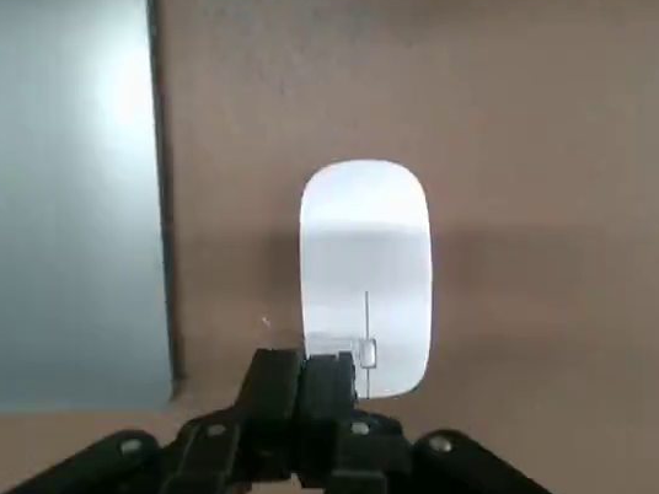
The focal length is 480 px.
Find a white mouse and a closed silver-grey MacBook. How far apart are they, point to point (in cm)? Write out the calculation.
White mouse: at (366, 250), depth ≈ 21.3 cm
Closed silver-grey MacBook: at (49, 173), depth ≈ 21.6 cm
Offset in the image plane ≈ 14.9 cm
Depth offset = 21.6 - 21.3 = 0.3 cm
Straight-line distance = √(offset in the image plane² + depth offset²) = √(14.9² + 0.3²) = 14.9 cm
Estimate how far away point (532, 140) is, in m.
0.220
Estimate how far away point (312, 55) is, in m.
0.217
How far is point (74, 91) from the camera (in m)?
0.212
